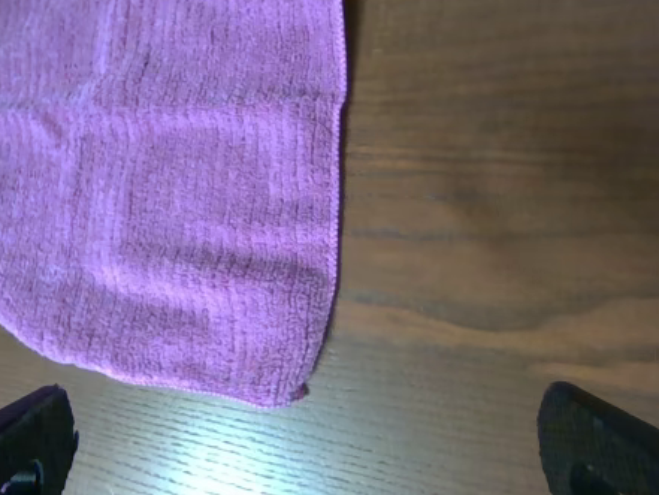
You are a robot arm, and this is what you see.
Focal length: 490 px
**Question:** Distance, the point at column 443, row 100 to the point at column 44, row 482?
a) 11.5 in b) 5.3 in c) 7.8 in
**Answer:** c

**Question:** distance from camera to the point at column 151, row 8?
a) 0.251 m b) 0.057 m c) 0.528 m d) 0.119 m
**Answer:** a

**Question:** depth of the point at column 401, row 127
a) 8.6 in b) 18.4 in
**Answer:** a

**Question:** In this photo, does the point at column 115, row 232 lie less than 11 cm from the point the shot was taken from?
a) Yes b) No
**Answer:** b

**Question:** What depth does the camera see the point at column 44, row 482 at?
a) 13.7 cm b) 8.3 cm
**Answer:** b

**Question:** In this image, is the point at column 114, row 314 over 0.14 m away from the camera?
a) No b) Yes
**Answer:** b

